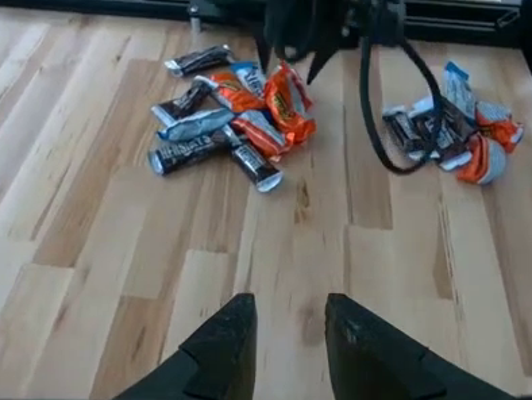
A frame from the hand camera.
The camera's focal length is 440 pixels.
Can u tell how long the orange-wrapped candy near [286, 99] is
0.079 meters
